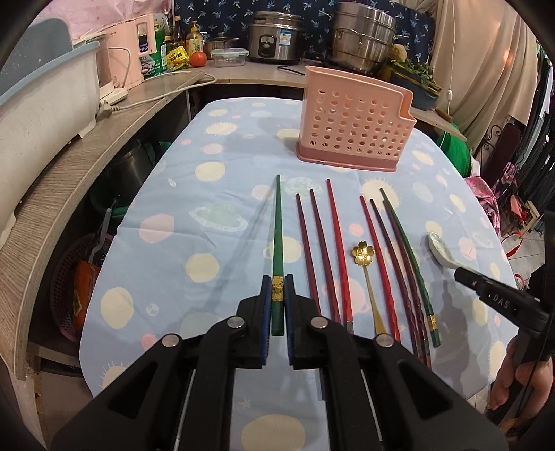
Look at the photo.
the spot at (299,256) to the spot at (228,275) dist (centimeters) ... 8
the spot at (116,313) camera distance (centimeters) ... 16
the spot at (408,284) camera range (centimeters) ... 21
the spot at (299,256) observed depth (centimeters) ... 22
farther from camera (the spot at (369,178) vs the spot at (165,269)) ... spot at (369,178)
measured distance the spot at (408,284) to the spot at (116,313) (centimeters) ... 32
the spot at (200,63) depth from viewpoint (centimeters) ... 65
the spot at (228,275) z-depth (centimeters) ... 20
